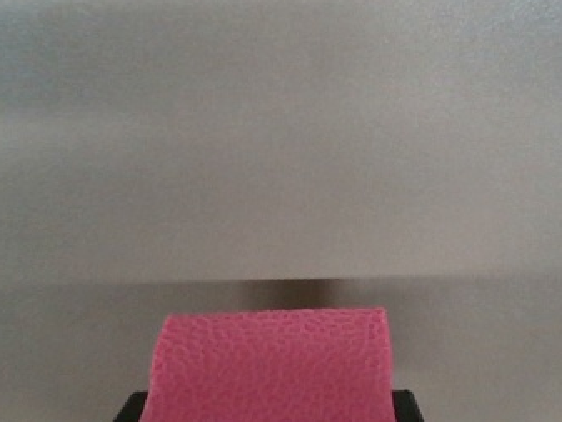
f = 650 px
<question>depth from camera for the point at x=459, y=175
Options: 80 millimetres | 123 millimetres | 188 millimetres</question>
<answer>188 millimetres</answer>
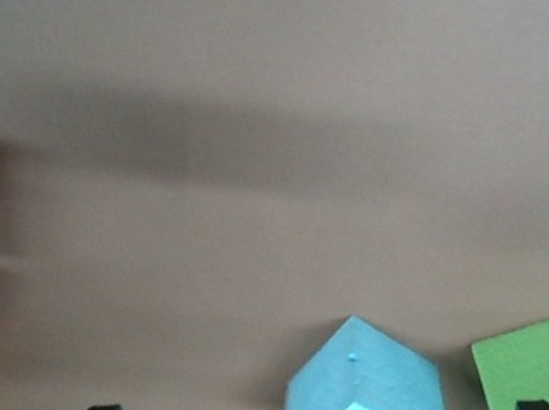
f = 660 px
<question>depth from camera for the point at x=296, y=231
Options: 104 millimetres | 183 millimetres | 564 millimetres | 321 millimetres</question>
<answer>321 millimetres</answer>
